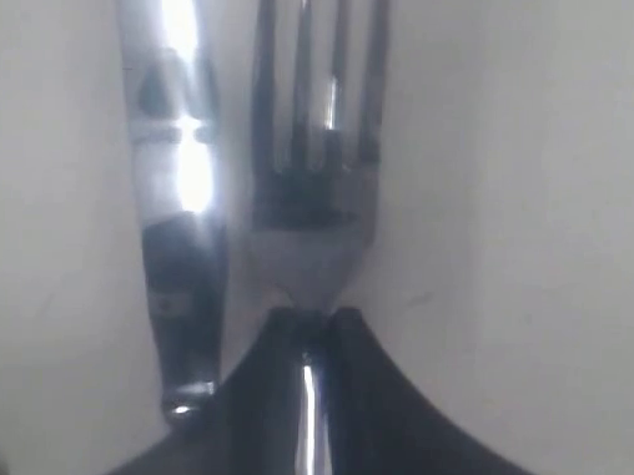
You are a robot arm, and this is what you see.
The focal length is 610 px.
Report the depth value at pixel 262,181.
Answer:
12.1 centimeters
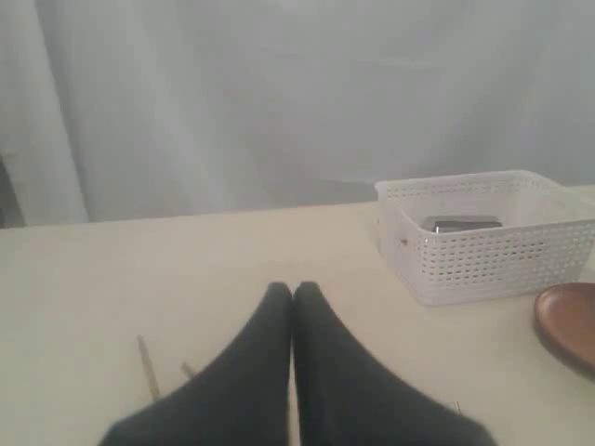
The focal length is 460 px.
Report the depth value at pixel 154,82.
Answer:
73.5 centimeters
